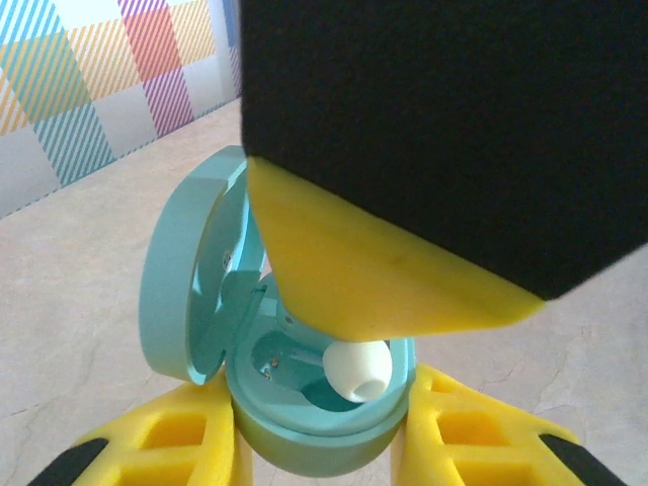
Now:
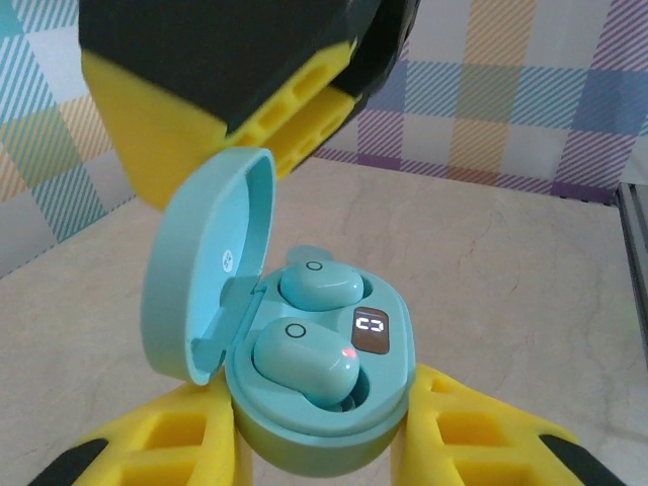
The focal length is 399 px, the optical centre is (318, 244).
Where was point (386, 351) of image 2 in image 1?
moved
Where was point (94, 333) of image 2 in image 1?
[96, 286]
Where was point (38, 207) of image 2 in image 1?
[41, 145]
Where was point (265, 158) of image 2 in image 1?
moved
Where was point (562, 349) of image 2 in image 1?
[624, 345]
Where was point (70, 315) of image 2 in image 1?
[70, 265]
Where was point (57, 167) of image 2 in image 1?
[63, 103]
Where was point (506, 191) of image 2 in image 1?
hidden
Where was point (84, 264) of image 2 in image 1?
[88, 212]
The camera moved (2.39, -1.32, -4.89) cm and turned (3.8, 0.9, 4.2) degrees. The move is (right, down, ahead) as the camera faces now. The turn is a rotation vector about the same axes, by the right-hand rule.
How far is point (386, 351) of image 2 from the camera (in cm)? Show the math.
Same point in image 1: it moved, so can't triangulate
Depth by eye ~ 8.3 cm
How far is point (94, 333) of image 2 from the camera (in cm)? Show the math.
Same point in image 1: (96, 286)
Lens distortion: small
Without the rotation = (96, 286) rotated by (-3.8, -0.9, -4.2) degrees = (90, 330)
Parallax in x = 90 - 94 = -4 px, too small to triangulate
Depth by eye ~ 42.2 cm
